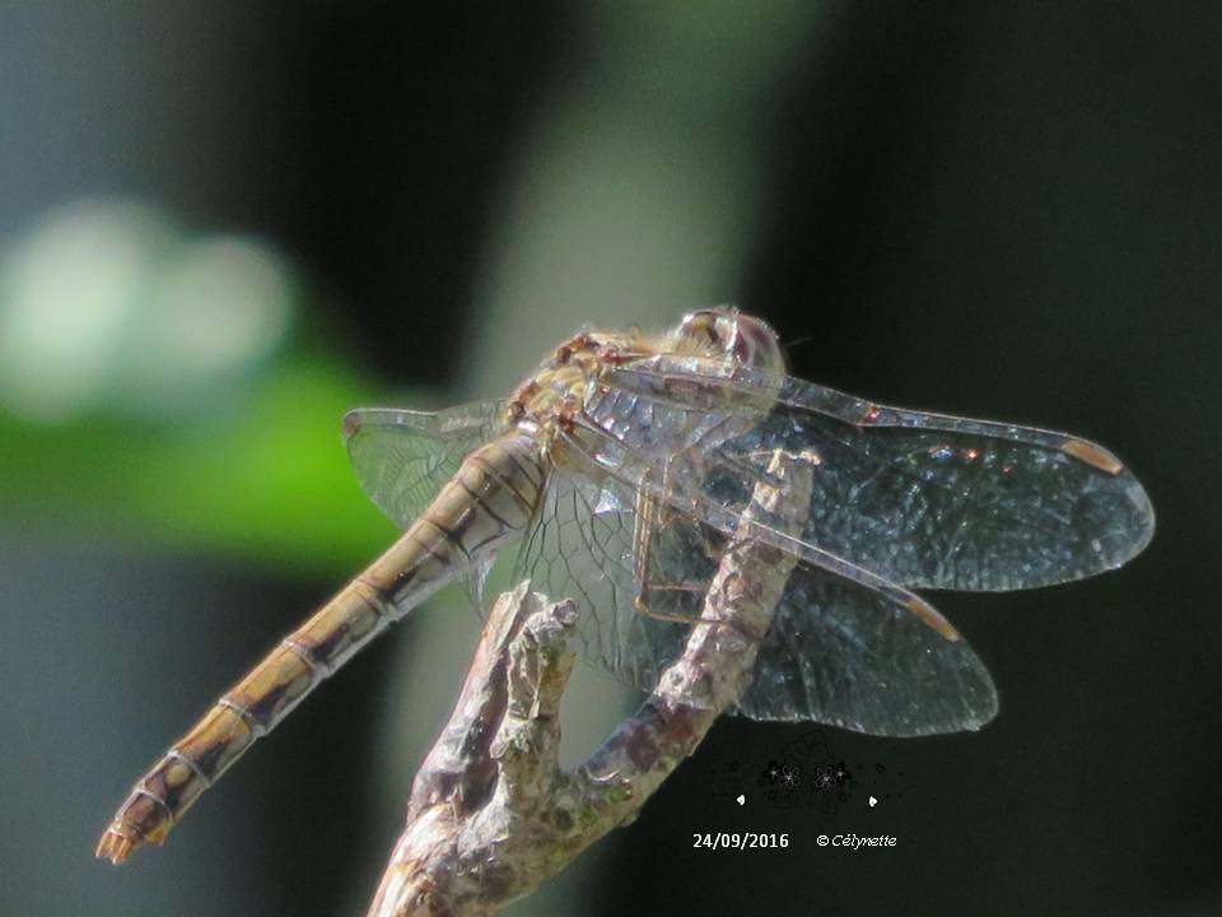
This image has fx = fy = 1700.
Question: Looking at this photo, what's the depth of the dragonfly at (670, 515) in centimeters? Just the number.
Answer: 6.9

